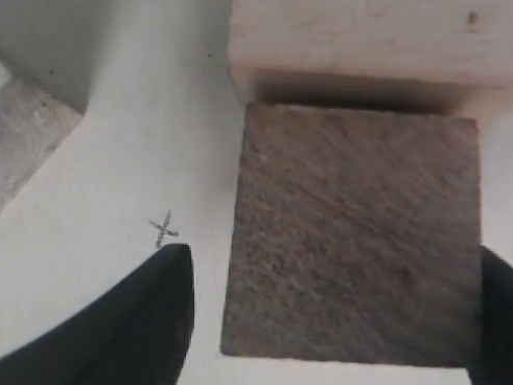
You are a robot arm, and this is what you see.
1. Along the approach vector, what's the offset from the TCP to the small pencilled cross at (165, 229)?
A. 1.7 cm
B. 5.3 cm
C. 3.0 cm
C.
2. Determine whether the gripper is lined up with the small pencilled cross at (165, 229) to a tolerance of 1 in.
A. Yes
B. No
B.
